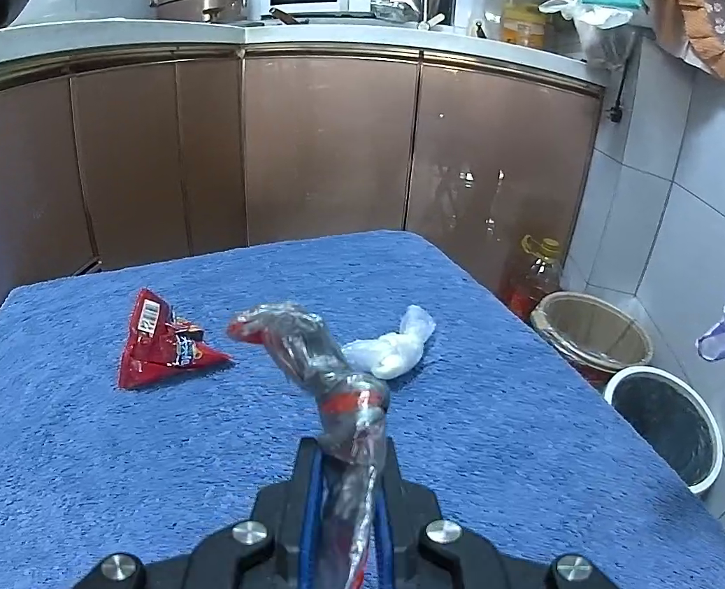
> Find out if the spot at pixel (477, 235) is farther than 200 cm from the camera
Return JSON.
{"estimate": false}
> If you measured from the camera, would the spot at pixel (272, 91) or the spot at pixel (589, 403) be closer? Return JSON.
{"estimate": "spot at pixel (589, 403)"}
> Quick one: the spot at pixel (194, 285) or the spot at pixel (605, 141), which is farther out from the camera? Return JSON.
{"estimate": "spot at pixel (605, 141)"}
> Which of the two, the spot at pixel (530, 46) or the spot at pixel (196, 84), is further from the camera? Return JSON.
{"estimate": "spot at pixel (530, 46)"}
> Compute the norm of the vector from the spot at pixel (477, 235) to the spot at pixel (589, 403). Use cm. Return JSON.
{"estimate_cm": 81.3}
